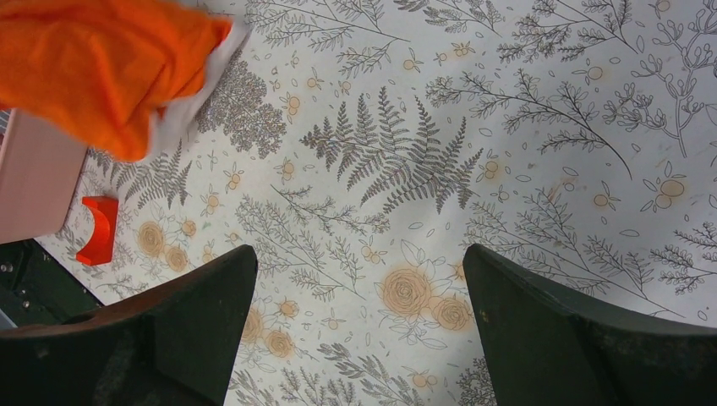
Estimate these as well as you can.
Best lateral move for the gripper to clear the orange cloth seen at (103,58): right.
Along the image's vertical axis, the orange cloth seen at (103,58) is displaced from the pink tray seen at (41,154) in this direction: up.
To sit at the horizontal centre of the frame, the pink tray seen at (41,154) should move right.
